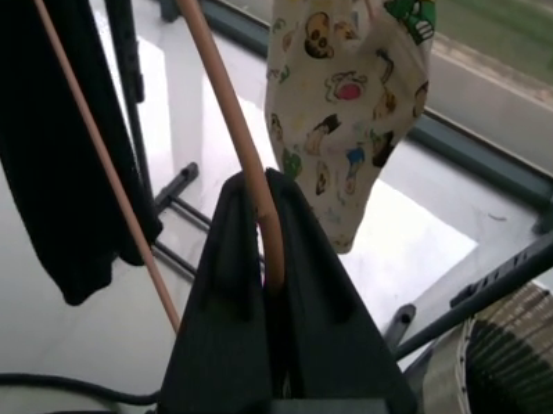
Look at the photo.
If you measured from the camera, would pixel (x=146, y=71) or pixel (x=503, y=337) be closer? Pixel (x=503, y=337)
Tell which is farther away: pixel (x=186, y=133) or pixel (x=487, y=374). Pixel (x=186, y=133)
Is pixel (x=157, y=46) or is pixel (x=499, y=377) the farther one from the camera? Pixel (x=157, y=46)
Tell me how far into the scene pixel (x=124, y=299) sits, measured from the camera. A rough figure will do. 111 centimeters
